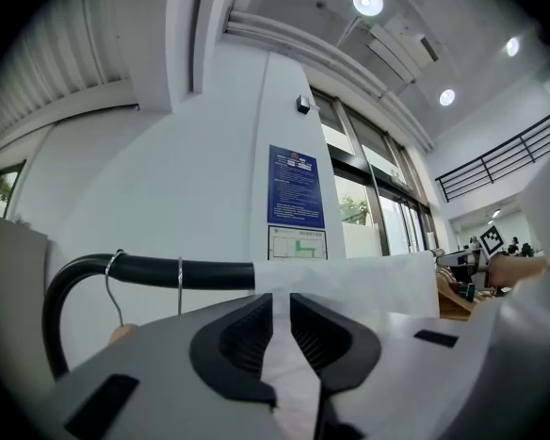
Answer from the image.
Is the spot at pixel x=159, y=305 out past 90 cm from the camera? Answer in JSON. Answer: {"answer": false}
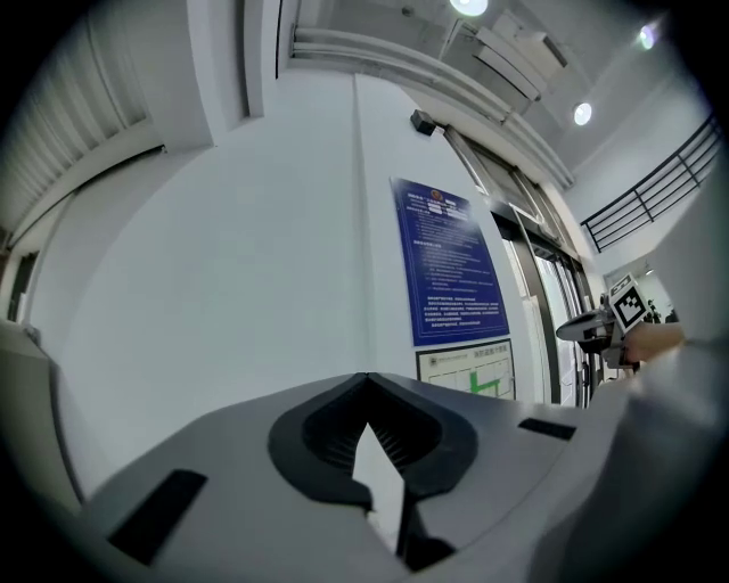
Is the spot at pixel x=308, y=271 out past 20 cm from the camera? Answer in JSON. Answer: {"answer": true}
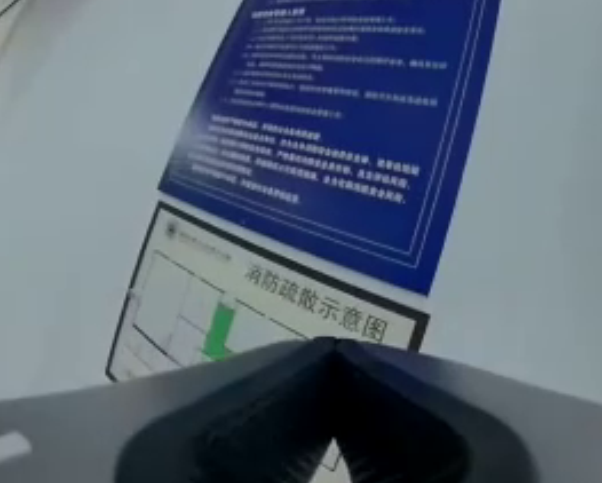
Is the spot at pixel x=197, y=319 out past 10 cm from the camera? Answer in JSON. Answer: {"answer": true}
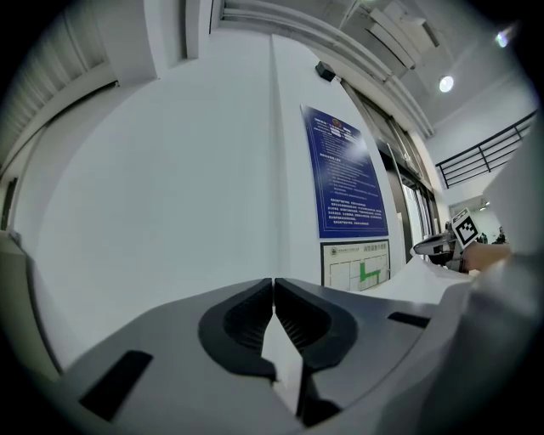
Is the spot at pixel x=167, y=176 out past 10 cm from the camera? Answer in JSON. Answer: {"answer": true}
